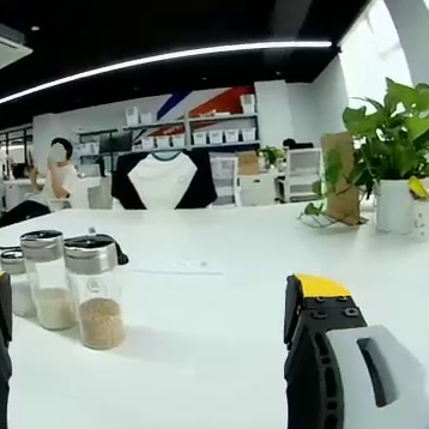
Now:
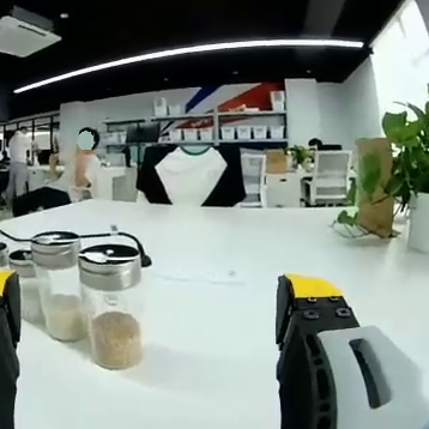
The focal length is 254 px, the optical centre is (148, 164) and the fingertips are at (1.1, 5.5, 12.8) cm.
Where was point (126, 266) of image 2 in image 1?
[103, 250]
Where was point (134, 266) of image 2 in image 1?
[110, 251]
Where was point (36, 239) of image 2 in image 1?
[23, 238]
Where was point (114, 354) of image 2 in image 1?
[99, 332]
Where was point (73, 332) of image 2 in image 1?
[63, 321]
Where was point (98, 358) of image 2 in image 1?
[85, 340]
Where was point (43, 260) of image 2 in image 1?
[31, 253]
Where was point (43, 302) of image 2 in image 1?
[34, 294]
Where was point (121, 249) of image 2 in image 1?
[99, 242]
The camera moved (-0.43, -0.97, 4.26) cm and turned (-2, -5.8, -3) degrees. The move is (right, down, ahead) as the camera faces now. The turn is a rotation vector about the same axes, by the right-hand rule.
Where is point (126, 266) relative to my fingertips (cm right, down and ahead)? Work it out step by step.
In image 1: (103, 250)
Lens distortion: small
With the camera's turn undone = (103, 250) rotated by (2, 5.8, 3) degrees = (125, 237)
Shift in y = 237 - 266 = -29 px
Pixels from centre = 237 - 164 = 73 px
Depth = (focal length · move down - pixels from centre · move ahead) / shift = (254 · (-0.97) - 73 · 4.26) / (-29) = (-246.38 - 310.98) / (-29) = -557.36 / (-29) = 19.2 cm
Right of the camera ≈ -1.8 cm
Down from the camera ≈ 8.3 cm
From the fingertips = (right, down, depth) - fingertips = (-1.8, 8.3, 19.2) - (1.1, 5.5, 12.8) = (-2.9, 2.8, 6.4) cm
Would the fingertips close on that exact spot? no
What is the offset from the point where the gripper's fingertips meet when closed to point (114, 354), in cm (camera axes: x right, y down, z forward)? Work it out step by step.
In image 1: (99, 332)
Lens distortion: too large to triangulate
Depth ≈ 18.8 cm
Right of the camera ≈ -3.2 cm
Down from the camera ≈ 17.9 cm
From the fingertips = (right, down, depth) - fingertips = (-3.2, 17.9, 18.8) - (1.1, 5.5, 12.8) = (-4.3, 12.4, 6.0) cm
Would the fingertips close on that exact spot? no
